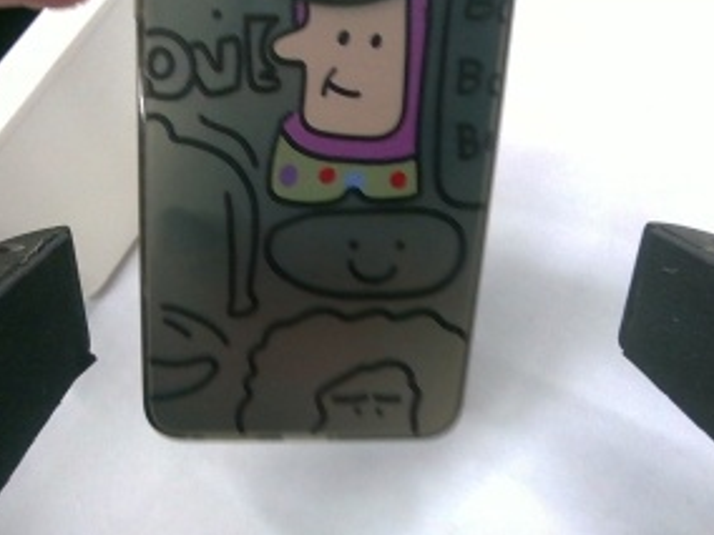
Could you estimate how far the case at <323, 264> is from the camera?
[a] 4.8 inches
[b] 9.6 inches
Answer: [a] 4.8 inches
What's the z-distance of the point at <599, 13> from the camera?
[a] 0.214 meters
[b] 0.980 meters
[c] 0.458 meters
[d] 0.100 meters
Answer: [a] 0.214 meters
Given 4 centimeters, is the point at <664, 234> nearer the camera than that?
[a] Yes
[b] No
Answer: [b] No
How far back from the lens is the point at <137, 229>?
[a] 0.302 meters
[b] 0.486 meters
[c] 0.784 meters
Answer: [a] 0.302 meters
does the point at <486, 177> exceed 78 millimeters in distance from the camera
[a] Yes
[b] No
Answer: [a] Yes
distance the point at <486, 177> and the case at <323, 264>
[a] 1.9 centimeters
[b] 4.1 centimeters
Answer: [b] 4.1 centimeters
